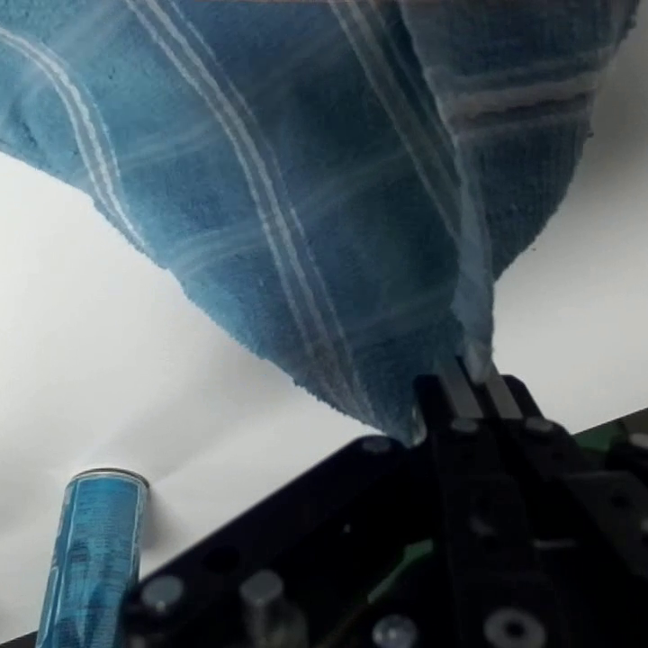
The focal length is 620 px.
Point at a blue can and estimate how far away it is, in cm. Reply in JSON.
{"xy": [94, 568], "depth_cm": 45.2}
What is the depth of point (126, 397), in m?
0.43
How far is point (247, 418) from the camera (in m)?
0.47
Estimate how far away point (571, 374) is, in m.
0.48
